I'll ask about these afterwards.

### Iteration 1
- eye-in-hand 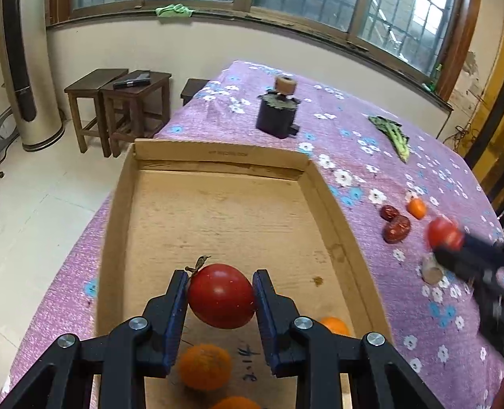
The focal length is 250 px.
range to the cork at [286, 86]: 33 centimetres
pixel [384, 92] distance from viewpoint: 117 centimetres

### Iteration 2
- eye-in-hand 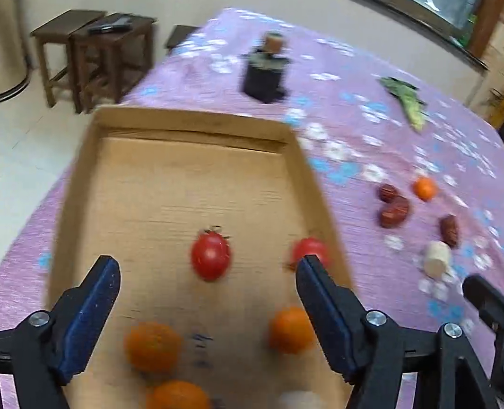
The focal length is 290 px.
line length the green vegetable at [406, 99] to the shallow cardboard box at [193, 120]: 45 centimetres
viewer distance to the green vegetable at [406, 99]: 50 centimetres
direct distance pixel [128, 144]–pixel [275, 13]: 121 centimetres

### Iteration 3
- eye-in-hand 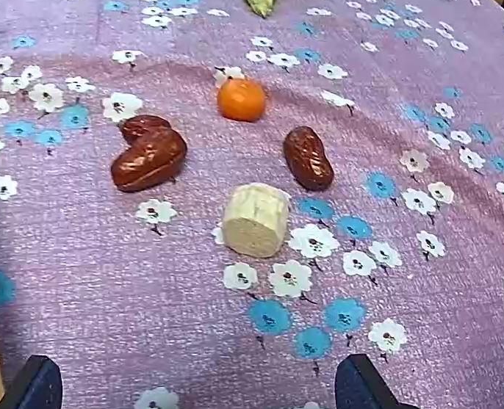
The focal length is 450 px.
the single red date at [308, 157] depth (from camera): 28 centimetres
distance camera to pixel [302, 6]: 48 centimetres
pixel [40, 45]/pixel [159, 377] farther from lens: Pixel [40, 45]
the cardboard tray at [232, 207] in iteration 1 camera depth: 24 centimetres
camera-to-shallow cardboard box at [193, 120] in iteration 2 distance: 27 centimetres
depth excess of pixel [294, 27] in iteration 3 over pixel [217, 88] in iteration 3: 10 centimetres
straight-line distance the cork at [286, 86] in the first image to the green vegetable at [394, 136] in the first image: 32 centimetres
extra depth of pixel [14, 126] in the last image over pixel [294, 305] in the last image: 5 centimetres
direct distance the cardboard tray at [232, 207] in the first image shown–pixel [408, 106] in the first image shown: 149 centimetres
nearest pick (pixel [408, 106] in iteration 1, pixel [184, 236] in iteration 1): Pixel [184, 236] in iteration 1
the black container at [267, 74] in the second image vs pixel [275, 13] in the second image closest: The black container at [267, 74] in the second image
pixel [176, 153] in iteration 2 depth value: 27 centimetres
